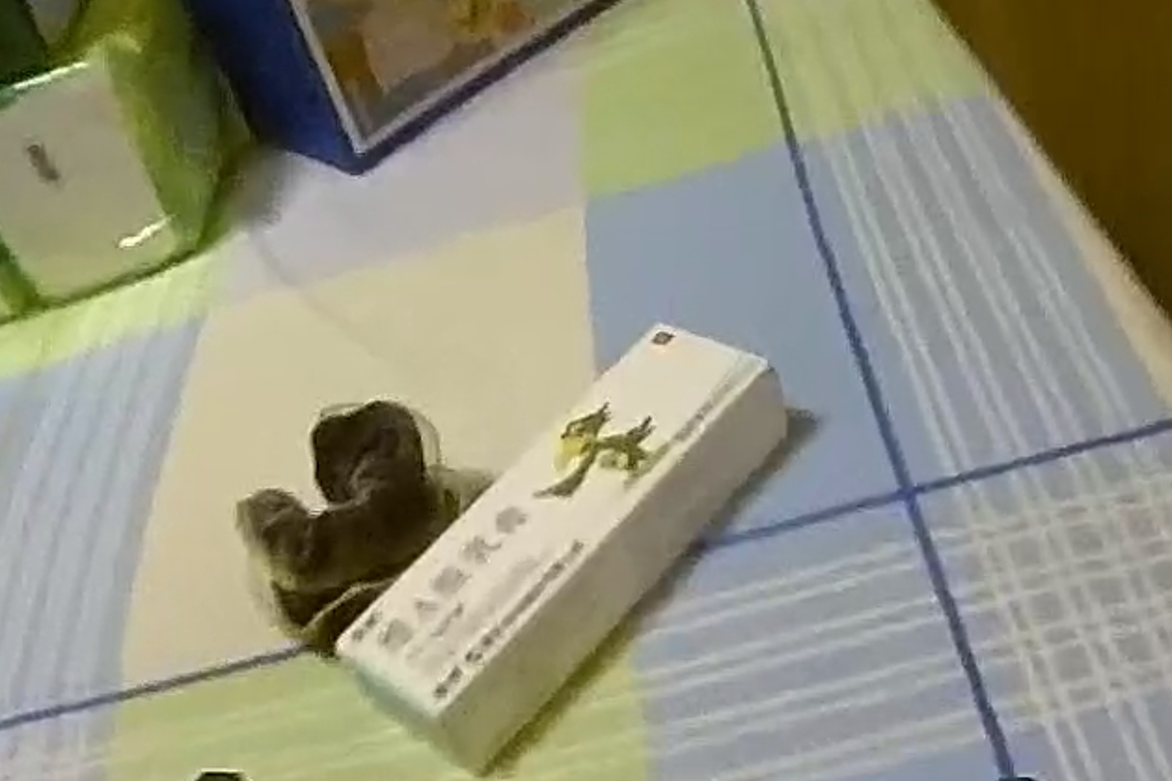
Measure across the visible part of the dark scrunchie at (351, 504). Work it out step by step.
Actual size ~ 5.9 cm
Opposite edges: (270, 596), (424, 428)
Apparent size = sqrt((424 - 270)**2 + (596 - 428)**2) = 228 px
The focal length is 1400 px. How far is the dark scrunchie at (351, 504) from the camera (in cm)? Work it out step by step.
Depth = focal length * actual size / apparent size = 1400 * 5.9 / 228 = 36.2 cm
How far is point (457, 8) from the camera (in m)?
0.543
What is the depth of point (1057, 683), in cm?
29.9
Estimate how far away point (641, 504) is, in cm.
33.8
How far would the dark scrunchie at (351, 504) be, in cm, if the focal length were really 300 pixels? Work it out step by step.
Depth = focal length * actual size / apparent size = 300 * 5.9 / 228 = 7.8 cm
